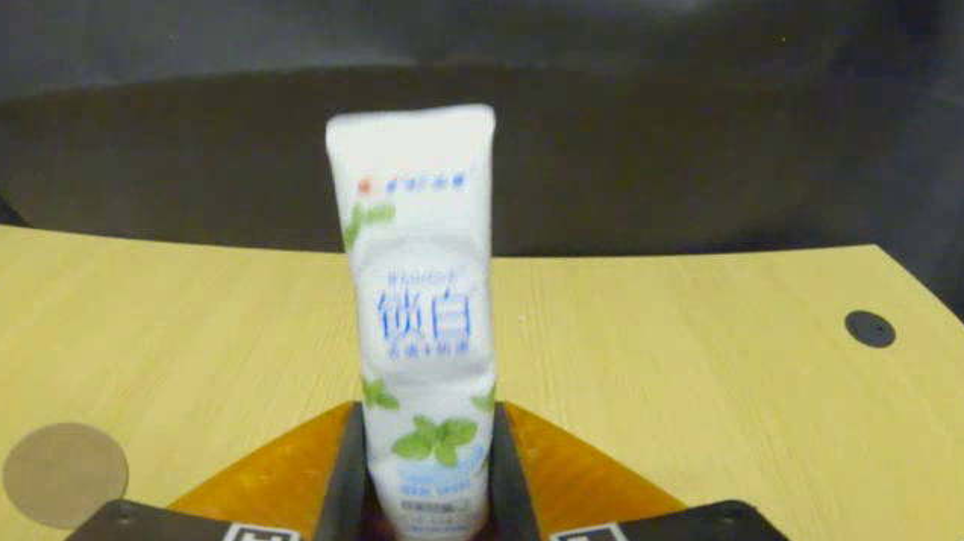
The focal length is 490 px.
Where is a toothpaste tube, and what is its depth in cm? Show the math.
Pixel: (422, 331)
Edges: (358, 344), (493, 343)
Apparent size = sqrt((493 - 358)^2 + (344 - 343)^2) = 135 px
Physical size ≈ 3.2 cm
Distance = focal length * physical size / apparent size = 490 * 3.2 / 135 = 11.6 cm
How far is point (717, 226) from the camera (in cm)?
41.0
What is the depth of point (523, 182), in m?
0.405
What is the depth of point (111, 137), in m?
0.392
